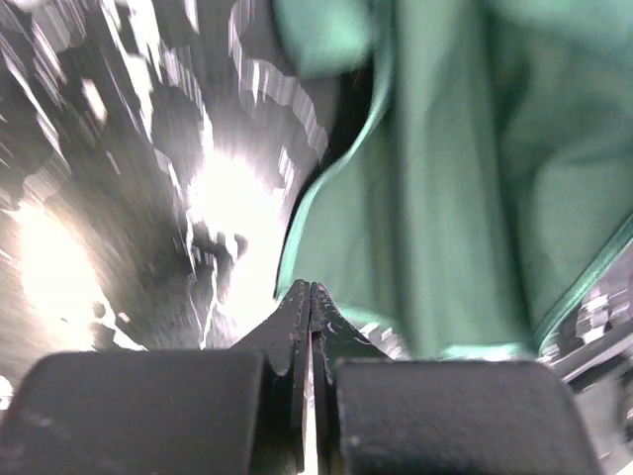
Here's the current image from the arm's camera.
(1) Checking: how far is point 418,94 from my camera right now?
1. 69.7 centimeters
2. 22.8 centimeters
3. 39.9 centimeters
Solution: 2
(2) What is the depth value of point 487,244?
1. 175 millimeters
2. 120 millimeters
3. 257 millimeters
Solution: 3
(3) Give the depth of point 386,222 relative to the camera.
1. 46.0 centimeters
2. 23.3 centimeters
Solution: 2
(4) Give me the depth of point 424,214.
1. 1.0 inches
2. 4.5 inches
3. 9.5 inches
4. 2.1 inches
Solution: 3
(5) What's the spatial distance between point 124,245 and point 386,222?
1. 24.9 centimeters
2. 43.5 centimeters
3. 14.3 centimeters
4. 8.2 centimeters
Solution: 3
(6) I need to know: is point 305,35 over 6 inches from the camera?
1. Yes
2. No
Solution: 1
